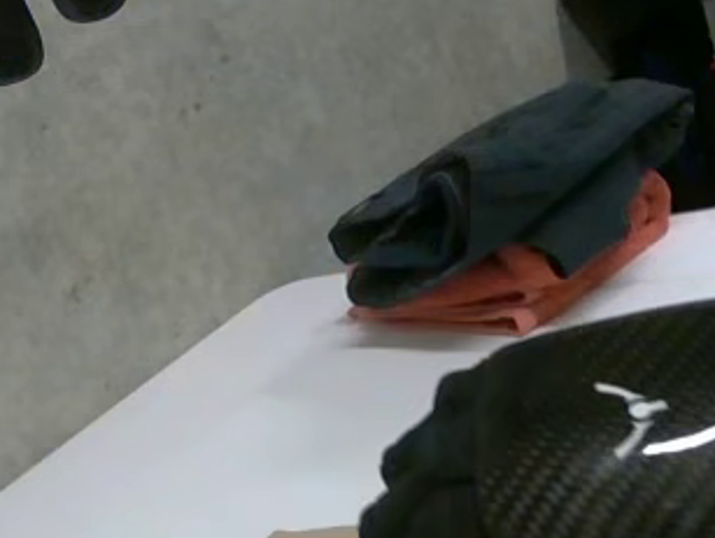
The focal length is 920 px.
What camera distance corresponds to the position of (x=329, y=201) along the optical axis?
1106 millimetres

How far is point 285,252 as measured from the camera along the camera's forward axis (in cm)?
103.0

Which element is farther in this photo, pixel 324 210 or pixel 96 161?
pixel 324 210

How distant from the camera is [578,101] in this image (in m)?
0.653

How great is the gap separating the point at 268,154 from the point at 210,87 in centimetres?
10.3

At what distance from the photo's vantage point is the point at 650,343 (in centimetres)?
24.2

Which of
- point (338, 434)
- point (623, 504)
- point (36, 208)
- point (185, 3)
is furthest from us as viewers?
point (185, 3)

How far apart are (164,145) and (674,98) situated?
0.494 m

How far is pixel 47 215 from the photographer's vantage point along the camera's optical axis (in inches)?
31.32

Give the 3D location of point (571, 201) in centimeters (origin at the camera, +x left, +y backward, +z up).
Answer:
(-14.0, -60.1, 4.4)

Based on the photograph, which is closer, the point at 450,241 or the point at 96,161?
the point at 450,241

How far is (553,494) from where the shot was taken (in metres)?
0.218

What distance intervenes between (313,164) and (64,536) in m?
0.599

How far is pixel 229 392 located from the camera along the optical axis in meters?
0.730

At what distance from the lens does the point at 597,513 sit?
0.212m

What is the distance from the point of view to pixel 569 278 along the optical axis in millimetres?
629

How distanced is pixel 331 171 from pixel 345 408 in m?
0.547

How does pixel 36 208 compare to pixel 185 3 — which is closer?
pixel 36 208

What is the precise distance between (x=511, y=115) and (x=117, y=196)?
0.386 metres

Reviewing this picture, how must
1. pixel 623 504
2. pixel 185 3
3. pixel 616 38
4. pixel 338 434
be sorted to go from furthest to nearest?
pixel 616 38 > pixel 185 3 > pixel 338 434 > pixel 623 504

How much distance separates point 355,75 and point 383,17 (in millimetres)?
121

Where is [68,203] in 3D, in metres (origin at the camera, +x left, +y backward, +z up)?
(0.257, -0.815, 0.058)

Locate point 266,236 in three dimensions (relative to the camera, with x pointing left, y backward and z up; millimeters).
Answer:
(100, -1013, 36)
